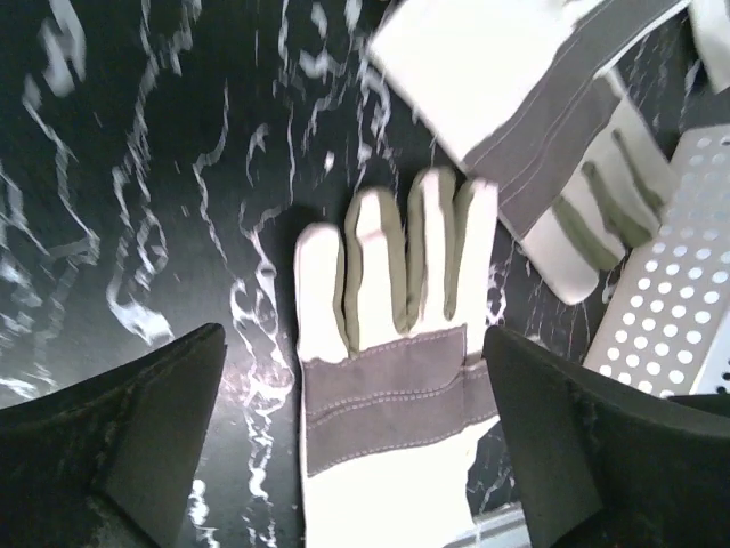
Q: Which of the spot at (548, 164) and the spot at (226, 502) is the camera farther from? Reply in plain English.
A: The spot at (548, 164) is farther.
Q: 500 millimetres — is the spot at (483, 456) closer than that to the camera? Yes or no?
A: yes
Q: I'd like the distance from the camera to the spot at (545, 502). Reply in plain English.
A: Looks like 103 millimetres.
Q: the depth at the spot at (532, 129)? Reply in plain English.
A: The camera is 273 millimetres from the spot at (532, 129).
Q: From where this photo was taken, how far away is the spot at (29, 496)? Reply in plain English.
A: Looks like 63 millimetres.
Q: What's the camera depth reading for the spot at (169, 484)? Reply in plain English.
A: The camera is 108 millimetres from the spot at (169, 484).
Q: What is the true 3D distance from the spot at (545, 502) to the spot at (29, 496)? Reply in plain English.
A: Roughly 101 millimetres in a straight line.
